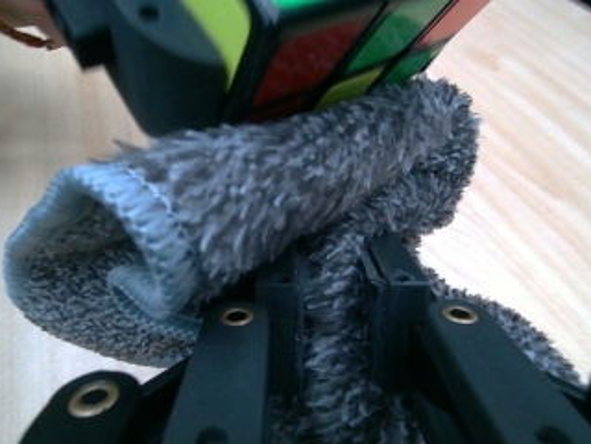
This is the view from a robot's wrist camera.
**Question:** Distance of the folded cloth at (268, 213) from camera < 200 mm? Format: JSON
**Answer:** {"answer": true}

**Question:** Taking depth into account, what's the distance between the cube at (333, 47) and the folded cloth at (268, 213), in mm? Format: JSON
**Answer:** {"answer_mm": 42}

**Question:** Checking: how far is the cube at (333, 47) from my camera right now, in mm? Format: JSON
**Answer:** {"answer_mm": 88}

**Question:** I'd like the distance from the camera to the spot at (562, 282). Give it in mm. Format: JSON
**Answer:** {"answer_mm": 217}

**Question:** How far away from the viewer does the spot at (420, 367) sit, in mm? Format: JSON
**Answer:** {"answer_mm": 73}

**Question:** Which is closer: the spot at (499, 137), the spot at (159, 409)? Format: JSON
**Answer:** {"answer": "spot at (159, 409)"}

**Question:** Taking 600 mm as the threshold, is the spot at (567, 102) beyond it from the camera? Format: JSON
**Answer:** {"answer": false}

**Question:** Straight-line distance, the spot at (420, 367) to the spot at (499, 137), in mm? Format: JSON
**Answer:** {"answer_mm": 263}

